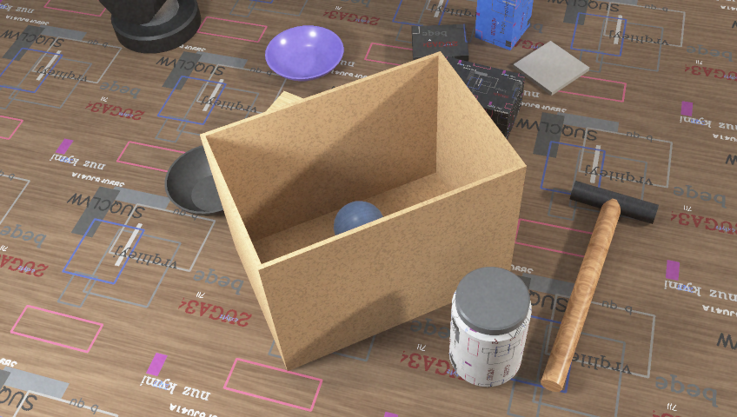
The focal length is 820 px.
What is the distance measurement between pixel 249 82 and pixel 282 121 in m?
0.357

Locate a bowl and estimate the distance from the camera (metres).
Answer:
(304,53), 1.308 metres

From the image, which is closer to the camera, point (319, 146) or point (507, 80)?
point (319, 146)

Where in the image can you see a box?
(440, 41)

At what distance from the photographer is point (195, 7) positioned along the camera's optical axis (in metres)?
1.347

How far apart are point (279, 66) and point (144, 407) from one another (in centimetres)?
57.4

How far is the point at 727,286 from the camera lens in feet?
3.328

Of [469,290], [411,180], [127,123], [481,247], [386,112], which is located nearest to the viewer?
[469,290]

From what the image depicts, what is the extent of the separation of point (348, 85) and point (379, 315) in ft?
0.893

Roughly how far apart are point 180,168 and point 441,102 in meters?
0.382

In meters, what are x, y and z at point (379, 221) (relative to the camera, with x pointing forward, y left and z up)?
(0.829, -0.011, -0.013)

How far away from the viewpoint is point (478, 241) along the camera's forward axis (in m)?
0.936

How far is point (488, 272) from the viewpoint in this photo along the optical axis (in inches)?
34.87

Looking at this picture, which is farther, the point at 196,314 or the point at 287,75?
the point at 287,75

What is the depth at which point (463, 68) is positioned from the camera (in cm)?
118.3

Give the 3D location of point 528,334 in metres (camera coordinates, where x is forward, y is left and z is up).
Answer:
(0.988, -0.193, -0.152)

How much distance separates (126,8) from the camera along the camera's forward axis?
127.5cm

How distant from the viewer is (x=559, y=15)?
52.68 inches

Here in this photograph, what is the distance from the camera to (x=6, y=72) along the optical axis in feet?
4.341
